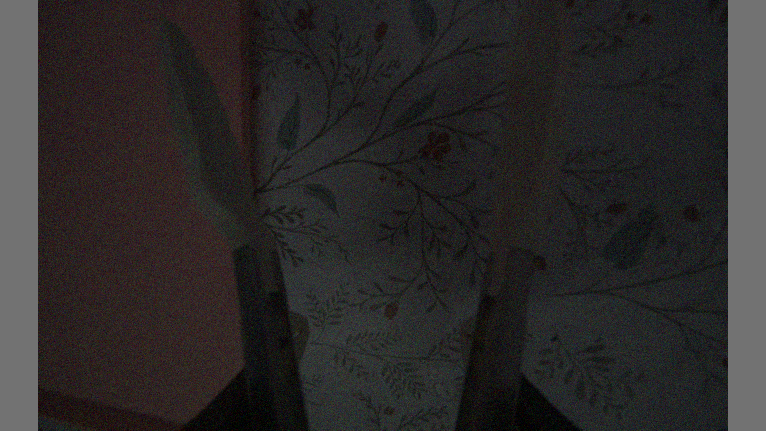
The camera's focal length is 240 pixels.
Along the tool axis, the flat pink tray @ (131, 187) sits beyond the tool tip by 0.10 m.
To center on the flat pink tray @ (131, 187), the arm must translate left.
